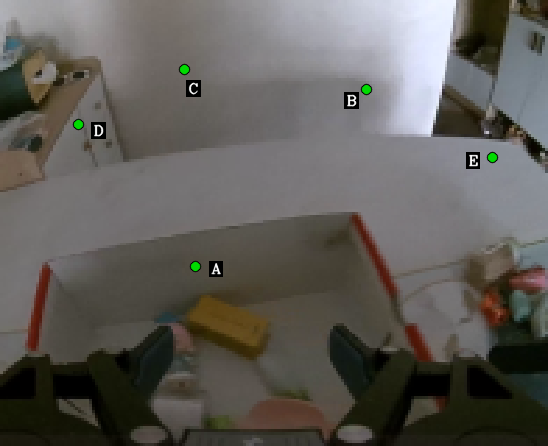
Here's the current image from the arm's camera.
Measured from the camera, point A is 0.30 meters away.
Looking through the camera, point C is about 1.04 meters away.
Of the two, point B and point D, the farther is point B.
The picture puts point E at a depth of 0.58 meters.
